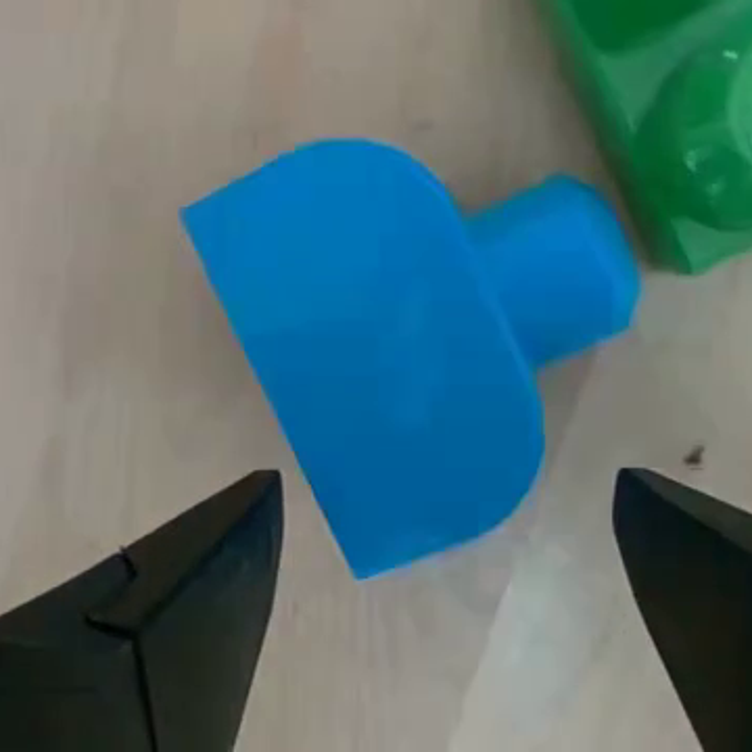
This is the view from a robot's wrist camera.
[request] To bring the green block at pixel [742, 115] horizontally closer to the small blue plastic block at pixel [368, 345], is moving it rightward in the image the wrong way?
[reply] Yes.
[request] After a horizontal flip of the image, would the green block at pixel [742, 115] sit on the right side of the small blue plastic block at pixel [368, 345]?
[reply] No.
